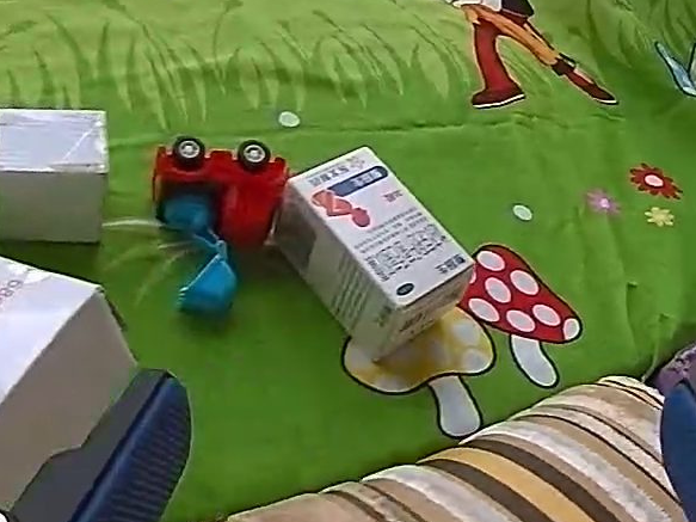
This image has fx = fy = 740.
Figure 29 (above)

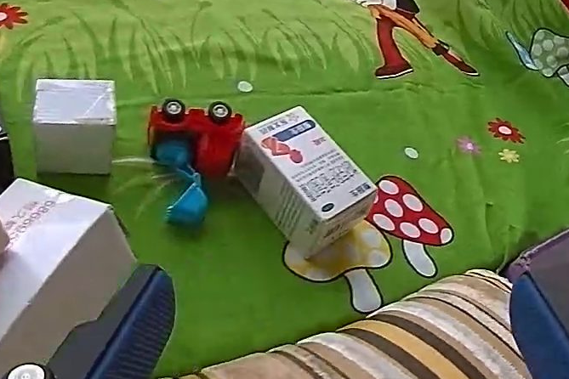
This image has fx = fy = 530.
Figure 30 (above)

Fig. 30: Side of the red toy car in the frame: left.
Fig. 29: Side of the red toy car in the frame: left.
